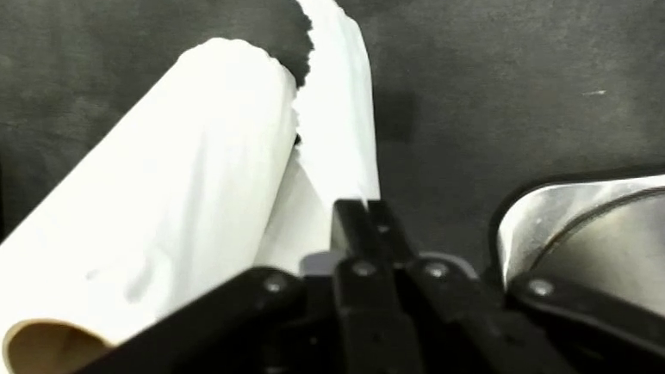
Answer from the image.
distance camera the spot at x=662, y=304
In millimetres, please. Somewhere near 293 mm.
depth check: the spot at x=440, y=177 beyond the spot at x=538, y=366? yes
Determine whether the spot at x=382, y=342 is positioned farther from the camera than the spot at x=102, y=12. no
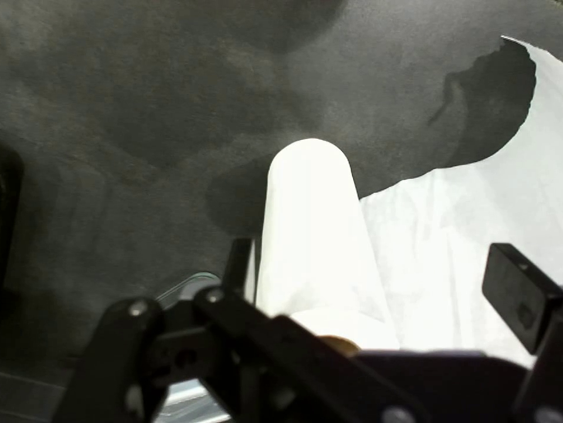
distance camera the spot at x=414, y=138
In millimetres, please. Somewhere near 374 mm.
depth check: the dish rack near x=7, y=181 beyond the spot at x=534, y=279? yes
Determine whether the spot at x=151, y=131 is positioned farther from the camera than the spot at x=33, y=257. no
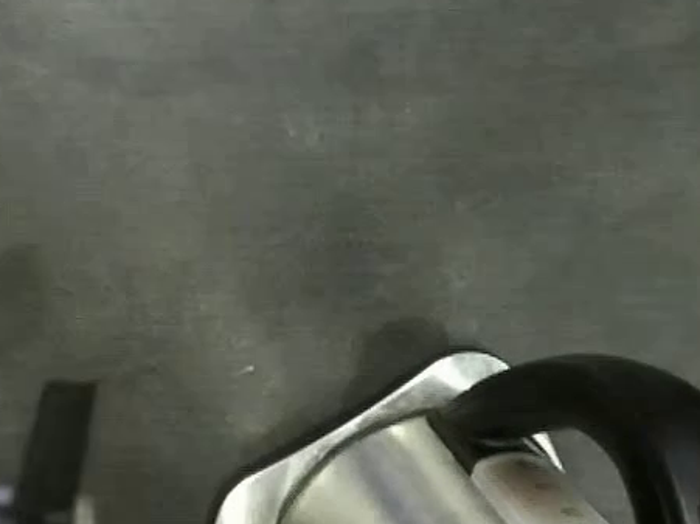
distance camera the spot at x=93, y=191
In millimetres, please. Somewhere near 455 mm.
depth check: the spot at x=51, y=13 beyond the spot at x=469, y=261? no
Determine whether the spot at x=658, y=13 is positioned farther from the camera than the spot at x=27, y=168. yes
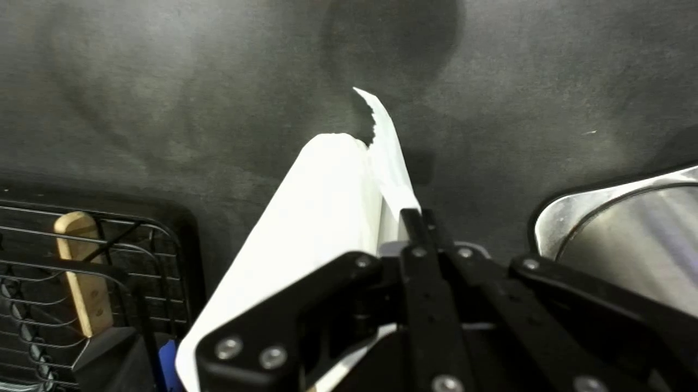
distance camera the spot at x=324, y=328
In millimetres, please. Somewhere near 102 mm.
depth check: the spot at x=613, y=163 beyond the spot at x=325, y=326? yes
